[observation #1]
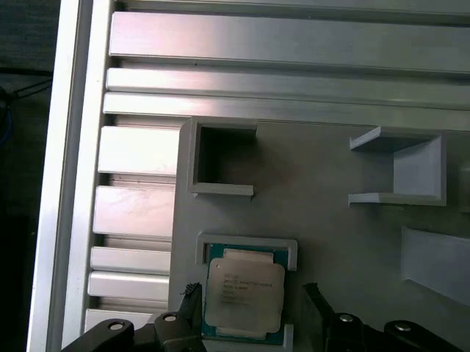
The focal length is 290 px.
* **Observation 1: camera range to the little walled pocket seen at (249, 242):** 16.7 centimetres
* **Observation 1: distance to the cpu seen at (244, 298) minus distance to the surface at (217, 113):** -3.0 centimetres
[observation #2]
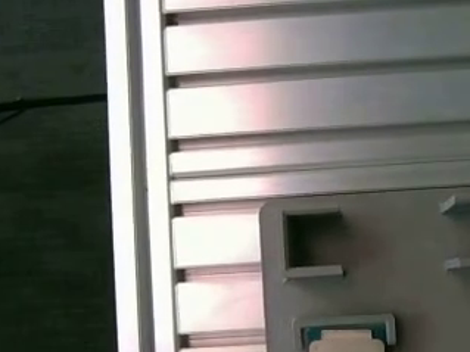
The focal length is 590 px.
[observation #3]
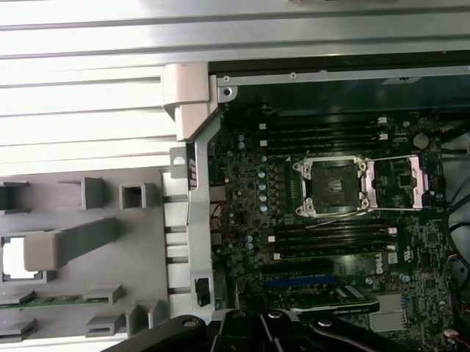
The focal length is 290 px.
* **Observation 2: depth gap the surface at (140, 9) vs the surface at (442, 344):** 7.8 centimetres
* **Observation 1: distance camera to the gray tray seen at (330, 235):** 17.9 centimetres
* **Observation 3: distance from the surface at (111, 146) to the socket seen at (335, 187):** 29.2 centimetres
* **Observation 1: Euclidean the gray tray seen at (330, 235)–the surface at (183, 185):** 9.6 centimetres
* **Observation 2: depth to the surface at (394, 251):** 33.3 centimetres
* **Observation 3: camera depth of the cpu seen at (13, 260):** 35.2 centimetres
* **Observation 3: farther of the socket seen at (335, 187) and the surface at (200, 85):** the socket seen at (335, 187)
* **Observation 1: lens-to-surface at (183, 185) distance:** 18.3 centimetres
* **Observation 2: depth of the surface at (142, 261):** 36.7 centimetres
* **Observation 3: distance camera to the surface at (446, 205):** 35.9 centimetres
